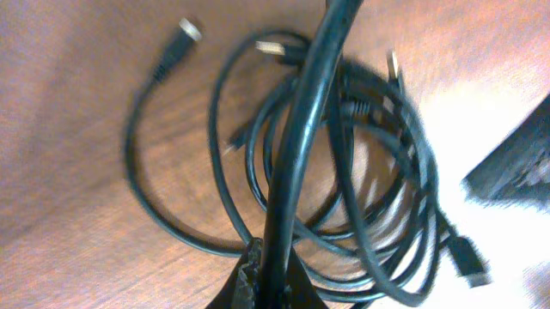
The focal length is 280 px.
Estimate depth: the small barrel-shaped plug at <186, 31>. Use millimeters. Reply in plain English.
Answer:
In camera coordinates, the small barrel-shaped plug at <186, 31> has a depth of 193 millimeters.
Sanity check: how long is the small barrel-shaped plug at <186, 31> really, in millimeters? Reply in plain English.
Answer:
In the real world, the longest dimension of the small barrel-shaped plug at <186, 31> is about 42 millimeters.
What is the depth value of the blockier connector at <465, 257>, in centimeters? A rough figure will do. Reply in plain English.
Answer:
The blockier connector at <465, 257> sits 19 centimeters from the camera.
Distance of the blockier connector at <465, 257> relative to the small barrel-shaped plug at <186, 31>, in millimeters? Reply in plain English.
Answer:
The real-world distance between the small barrel-shaped plug at <186, 31> and the blockier connector at <465, 257> is approximately 250 millimeters.
